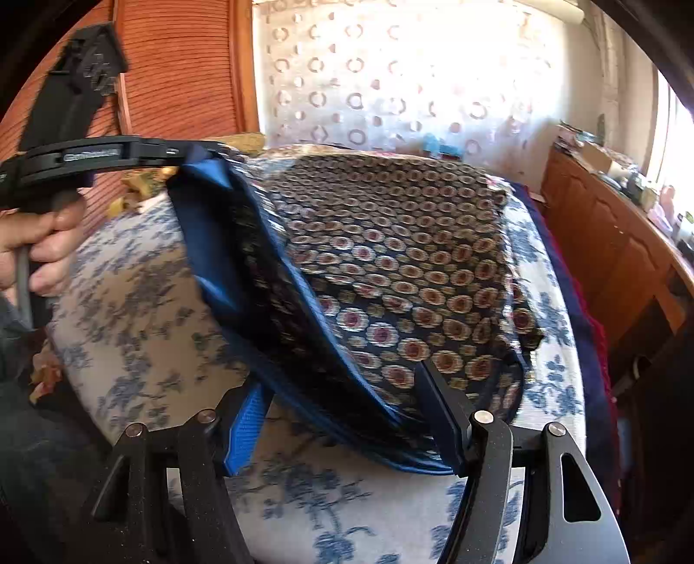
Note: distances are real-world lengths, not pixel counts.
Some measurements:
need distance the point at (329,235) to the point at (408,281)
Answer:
0.088 metres.
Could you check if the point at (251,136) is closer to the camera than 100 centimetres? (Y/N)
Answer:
Y.
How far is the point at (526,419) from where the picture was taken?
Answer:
0.138 metres.
